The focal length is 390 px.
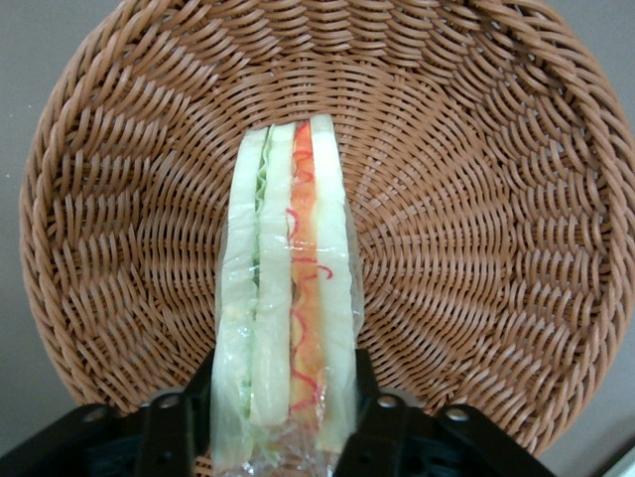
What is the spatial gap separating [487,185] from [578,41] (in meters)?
0.077

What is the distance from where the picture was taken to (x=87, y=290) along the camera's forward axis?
204 millimetres

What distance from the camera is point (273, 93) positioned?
20.6 cm

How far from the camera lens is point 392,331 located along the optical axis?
23.0 centimetres

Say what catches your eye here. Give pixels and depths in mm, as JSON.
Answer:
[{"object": "sandwich", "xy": [289, 288], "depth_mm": 141}, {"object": "basket", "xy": [476, 199], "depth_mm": 217}]

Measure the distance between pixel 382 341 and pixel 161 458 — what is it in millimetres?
164

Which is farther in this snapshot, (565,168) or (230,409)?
(565,168)

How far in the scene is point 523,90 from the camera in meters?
0.179

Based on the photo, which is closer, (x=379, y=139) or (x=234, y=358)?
(x=234, y=358)

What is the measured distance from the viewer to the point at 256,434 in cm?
12.4

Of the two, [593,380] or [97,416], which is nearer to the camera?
[97,416]

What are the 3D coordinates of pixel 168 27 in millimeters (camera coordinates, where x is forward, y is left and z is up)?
(168, 67, 95)

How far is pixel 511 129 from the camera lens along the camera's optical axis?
0.197 meters

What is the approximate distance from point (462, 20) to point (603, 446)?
0.930 ft

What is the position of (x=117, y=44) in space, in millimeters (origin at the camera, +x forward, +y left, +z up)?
(163, 86, 85)

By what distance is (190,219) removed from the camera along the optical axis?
0.219 meters

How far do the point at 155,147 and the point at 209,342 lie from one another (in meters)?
0.117

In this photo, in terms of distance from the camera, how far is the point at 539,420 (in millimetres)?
193
